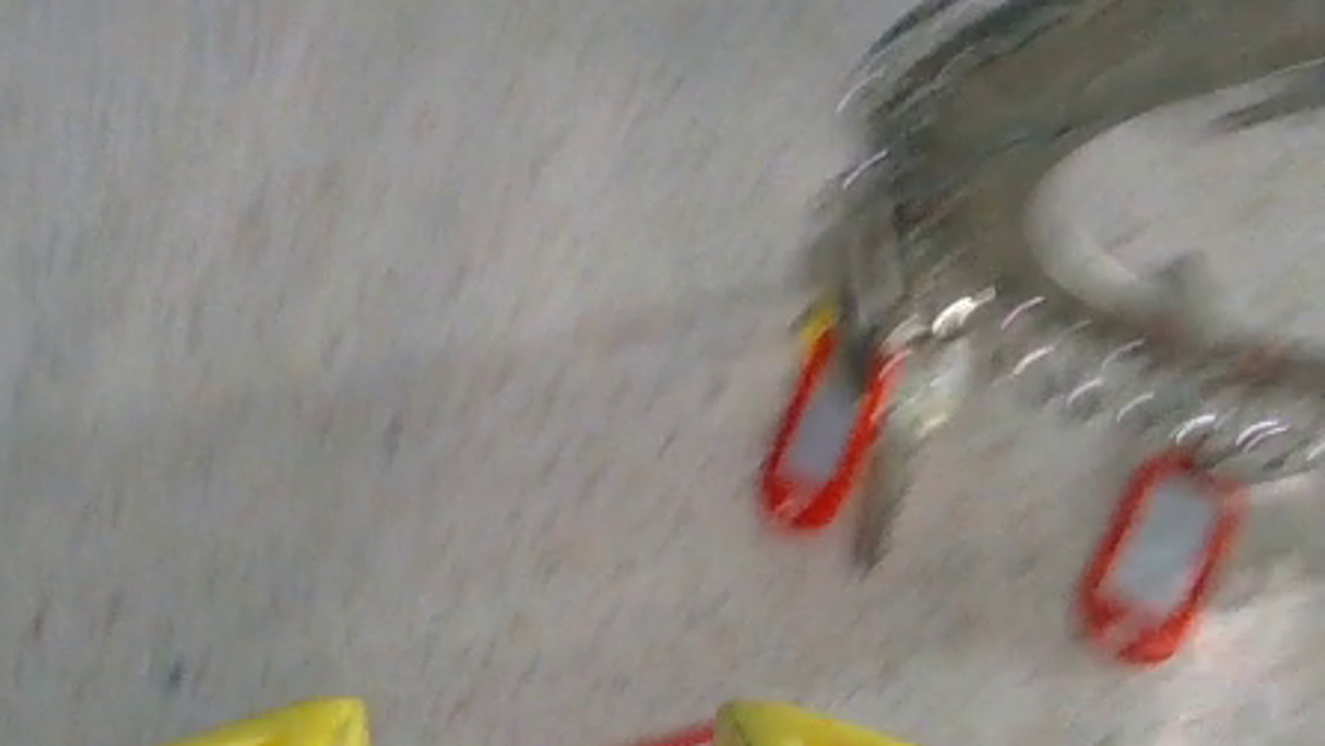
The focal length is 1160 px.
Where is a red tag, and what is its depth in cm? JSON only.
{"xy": [1169, 539], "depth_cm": 24.4}
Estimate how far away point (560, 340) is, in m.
0.271
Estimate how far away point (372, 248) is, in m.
0.283
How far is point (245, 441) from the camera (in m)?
0.270
